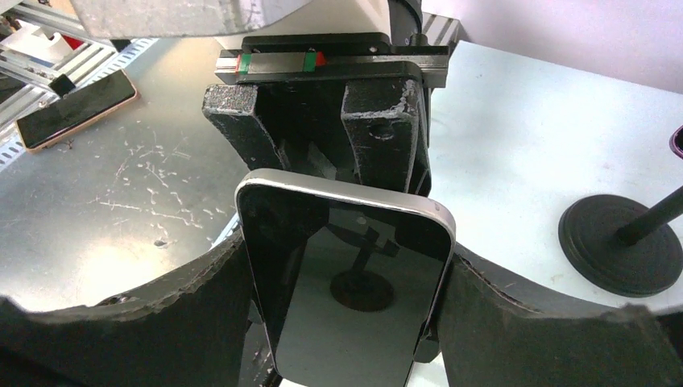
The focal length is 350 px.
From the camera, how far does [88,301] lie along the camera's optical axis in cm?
36.4

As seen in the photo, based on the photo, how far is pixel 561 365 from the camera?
2.28 inches

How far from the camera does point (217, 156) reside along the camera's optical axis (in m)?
0.456

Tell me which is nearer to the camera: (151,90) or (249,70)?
(249,70)

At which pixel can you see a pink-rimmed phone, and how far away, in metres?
(76,101), 0.513 metres

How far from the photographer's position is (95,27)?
2.63 inches

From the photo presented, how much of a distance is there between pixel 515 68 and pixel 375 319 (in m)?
0.517

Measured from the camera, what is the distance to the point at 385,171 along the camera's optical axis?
122mm

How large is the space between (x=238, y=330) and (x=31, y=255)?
0.429 meters

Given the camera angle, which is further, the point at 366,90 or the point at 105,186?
the point at 105,186

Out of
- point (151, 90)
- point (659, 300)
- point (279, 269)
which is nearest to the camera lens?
point (279, 269)

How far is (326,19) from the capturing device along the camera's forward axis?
4.10 inches

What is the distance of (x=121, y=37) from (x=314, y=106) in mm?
62

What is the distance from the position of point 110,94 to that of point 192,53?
14.3 centimetres

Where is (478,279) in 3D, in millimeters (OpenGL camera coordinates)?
(35, -23, -92)

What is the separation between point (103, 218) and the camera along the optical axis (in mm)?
416

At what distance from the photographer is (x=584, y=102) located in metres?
0.476

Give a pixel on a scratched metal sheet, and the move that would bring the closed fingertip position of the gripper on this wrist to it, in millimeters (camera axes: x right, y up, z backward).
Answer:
[145, 201], offset (-245, 8, -276)

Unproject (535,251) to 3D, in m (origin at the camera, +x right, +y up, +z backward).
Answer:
(0.205, -0.061, -0.370)
